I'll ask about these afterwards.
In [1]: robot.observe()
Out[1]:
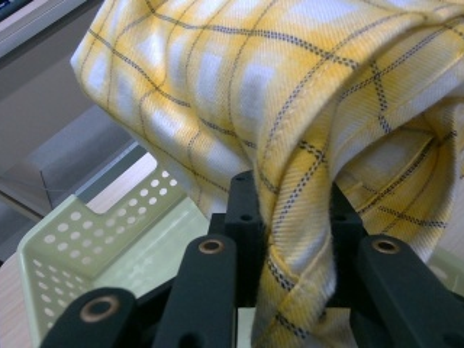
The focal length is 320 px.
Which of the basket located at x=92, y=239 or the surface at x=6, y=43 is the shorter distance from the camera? the basket located at x=92, y=239
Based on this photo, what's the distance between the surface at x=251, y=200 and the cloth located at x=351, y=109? 1.4 inches
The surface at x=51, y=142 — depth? 88.3 inches
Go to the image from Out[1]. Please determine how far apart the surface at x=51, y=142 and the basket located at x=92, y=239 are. 87.6 inches
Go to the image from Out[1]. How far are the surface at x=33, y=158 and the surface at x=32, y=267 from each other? 88.4 inches
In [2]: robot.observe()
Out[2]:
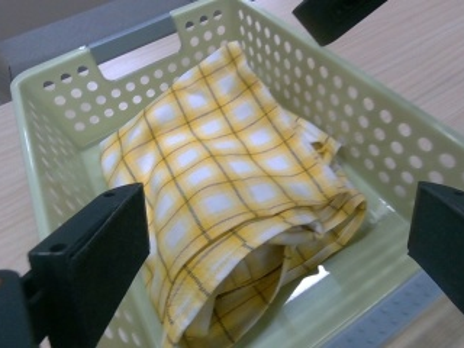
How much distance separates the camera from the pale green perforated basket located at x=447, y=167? 6.6 inches
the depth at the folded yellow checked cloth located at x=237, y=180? 7.8 inches
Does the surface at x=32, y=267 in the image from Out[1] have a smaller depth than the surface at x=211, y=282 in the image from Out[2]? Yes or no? no
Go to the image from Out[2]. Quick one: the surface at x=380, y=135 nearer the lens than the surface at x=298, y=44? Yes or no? yes
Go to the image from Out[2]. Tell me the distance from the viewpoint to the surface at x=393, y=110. 7.2 inches
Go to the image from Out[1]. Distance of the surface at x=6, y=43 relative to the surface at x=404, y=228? 61.8 inches
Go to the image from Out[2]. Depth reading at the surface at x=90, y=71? 11.2 inches
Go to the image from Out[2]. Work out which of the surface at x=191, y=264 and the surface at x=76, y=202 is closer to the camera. the surface at x=191, y=264
